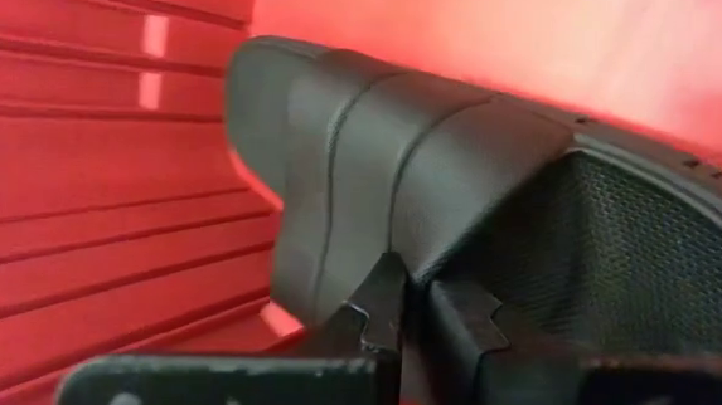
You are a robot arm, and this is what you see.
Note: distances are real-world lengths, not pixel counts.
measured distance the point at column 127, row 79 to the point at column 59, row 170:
2.3 inches.
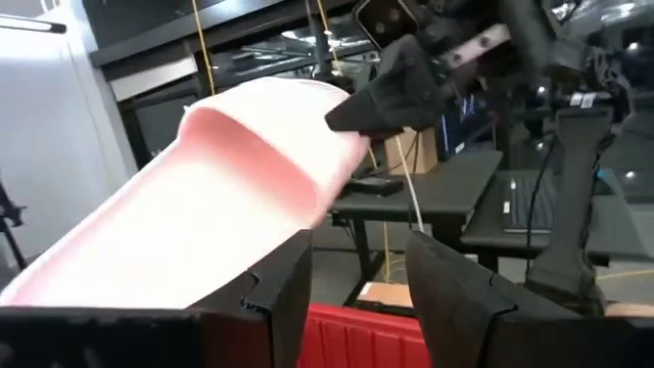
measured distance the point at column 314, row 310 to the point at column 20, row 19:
181.1 inches.
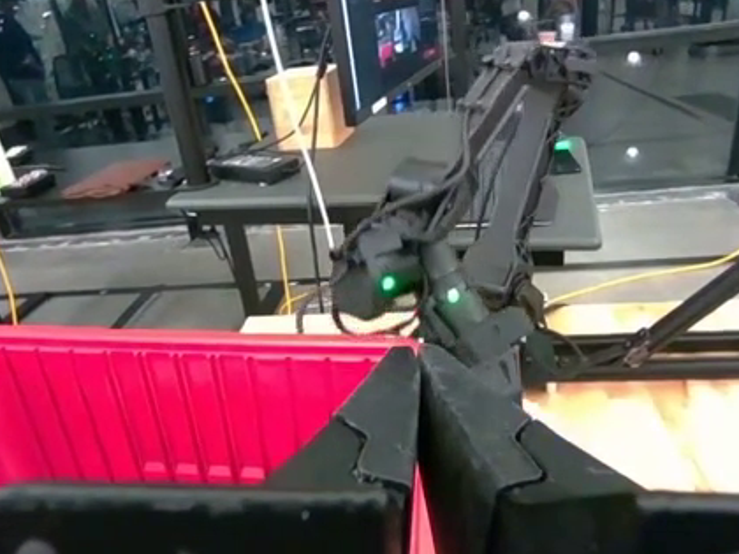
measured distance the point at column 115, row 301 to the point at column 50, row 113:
63.2 inches.
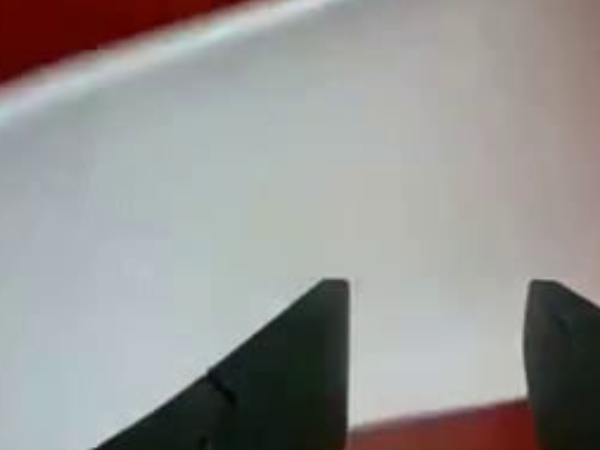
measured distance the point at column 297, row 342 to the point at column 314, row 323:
0.2 inches.
